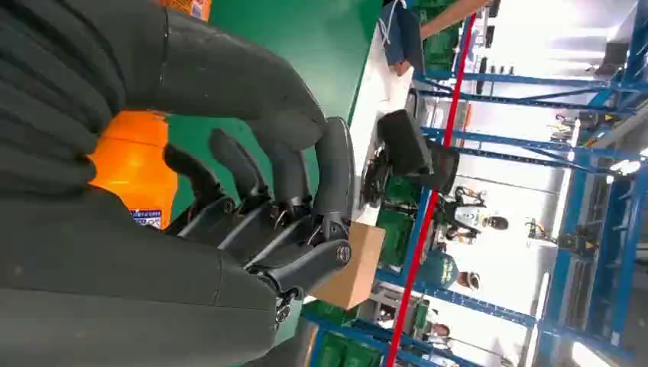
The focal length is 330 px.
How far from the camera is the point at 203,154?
427mm

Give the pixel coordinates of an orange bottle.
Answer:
(134, 164)

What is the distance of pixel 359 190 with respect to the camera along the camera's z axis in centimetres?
109.2
